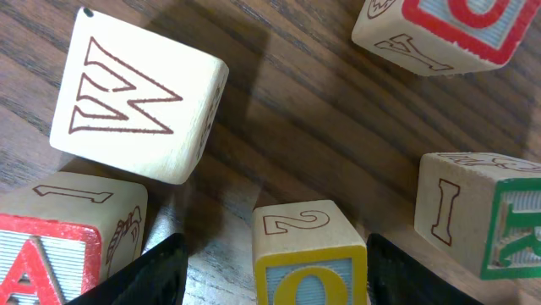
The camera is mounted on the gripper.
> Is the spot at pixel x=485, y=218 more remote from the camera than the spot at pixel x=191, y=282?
No.
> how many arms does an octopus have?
An octopus has eight arms.
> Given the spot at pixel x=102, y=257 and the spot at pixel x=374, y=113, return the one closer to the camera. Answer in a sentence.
Of the spot at pixel x=102, y=257 and the spot at pixel x=374, y=113, the camera is closer to the spot at pixel x=102, y=257.
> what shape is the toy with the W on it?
It's a cube with slightly rounded edges.
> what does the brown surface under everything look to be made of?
wood
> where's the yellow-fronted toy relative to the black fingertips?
It's between the two black fingertips.
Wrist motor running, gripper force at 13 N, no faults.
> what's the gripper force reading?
13 N
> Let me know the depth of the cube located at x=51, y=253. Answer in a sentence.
In this image, the depth of the cube located at x=51, y=253 is roughly 62 mm.
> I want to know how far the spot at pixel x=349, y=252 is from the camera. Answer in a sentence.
By my estimate, the spot at pixel x=349, y=252 is 69 mm from the camera.
